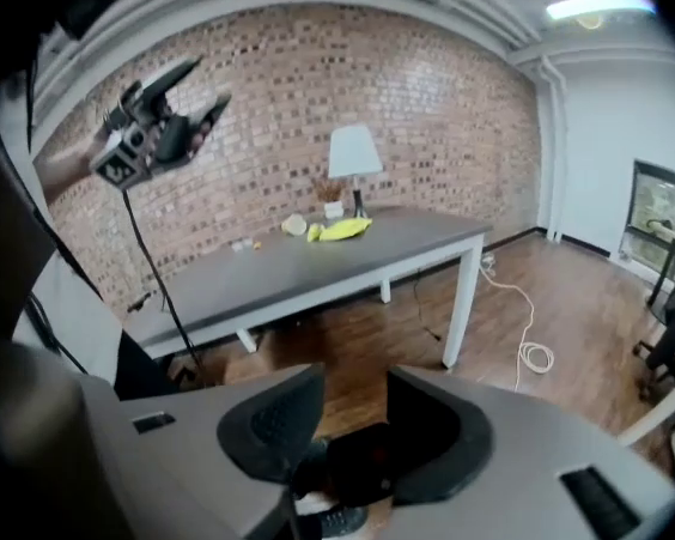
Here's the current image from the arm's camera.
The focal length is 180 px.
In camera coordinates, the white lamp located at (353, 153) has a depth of 23 inches.
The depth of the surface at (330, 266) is 16 inches.
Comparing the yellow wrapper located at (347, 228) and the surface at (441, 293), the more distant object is the surface at (441, 293).
